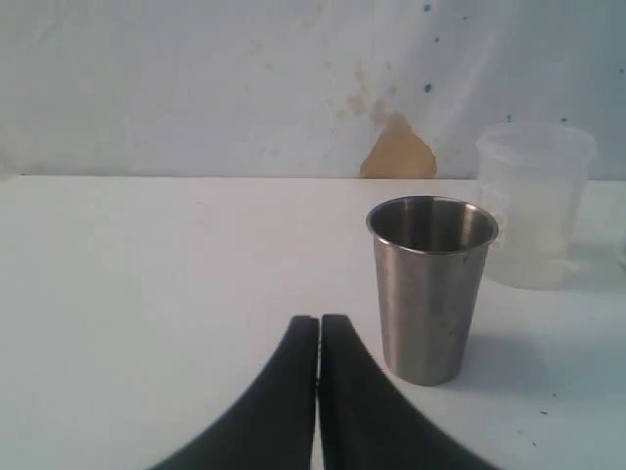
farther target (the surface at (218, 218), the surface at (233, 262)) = The surface at (218, 218).
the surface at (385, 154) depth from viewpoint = 676 mm.
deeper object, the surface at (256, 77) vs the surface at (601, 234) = The surface at (256, 77).
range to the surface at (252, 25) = 613 mm.
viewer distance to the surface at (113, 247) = 550 mm.
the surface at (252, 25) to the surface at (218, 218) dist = 248 mm.
